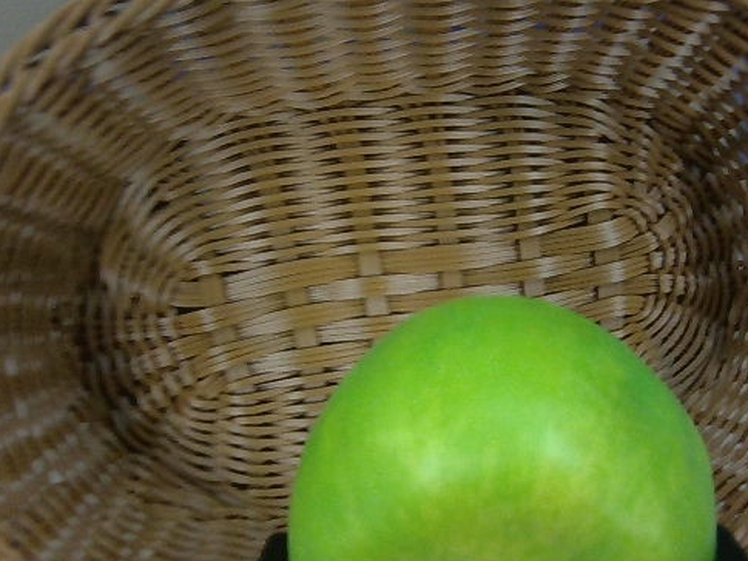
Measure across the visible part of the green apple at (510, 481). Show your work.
Physical size ≈ 8.0 cm
Opposite edges: (296, 481), (711, 481)
Apparent size = 711 - 296 = 415 px
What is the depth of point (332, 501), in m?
0.128
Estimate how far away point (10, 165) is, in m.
0.231
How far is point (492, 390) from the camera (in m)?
0.126
